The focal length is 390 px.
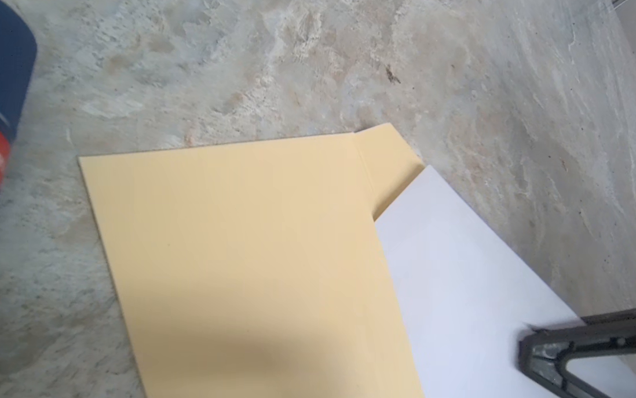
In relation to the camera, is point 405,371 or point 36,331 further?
point 405,371

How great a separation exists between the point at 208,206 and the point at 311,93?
73 mm

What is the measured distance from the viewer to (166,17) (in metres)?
0.14

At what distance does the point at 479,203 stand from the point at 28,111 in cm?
20.4

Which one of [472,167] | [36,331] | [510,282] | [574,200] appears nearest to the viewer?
[36,331]

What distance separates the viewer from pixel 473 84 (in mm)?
264

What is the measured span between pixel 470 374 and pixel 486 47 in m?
0.22

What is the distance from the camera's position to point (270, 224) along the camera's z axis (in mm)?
134

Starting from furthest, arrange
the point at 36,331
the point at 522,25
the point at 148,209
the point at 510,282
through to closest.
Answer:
the point at 522,25 → the point at 510,282 → the point at 148,209 → the point at 36,331

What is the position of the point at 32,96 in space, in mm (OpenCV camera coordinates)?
(-79, -26, 107)

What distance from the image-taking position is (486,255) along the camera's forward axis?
0.594 feet

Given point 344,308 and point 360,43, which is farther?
point 360,43

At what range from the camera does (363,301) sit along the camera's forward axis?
144 mm

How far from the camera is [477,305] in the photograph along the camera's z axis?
16.6cm

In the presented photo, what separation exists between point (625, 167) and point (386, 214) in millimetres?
342

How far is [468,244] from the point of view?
181 millimetres

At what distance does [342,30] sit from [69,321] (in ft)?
0.55

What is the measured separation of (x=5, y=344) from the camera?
83 millimetres

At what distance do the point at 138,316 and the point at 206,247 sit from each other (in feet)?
0.09

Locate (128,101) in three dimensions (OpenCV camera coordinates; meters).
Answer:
(-0.060, -0.028, 0.122)

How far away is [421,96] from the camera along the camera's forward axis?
0.22m

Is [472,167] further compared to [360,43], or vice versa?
[472,167]

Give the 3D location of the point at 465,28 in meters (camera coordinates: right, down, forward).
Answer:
(0.100, -0.107, 0.285)
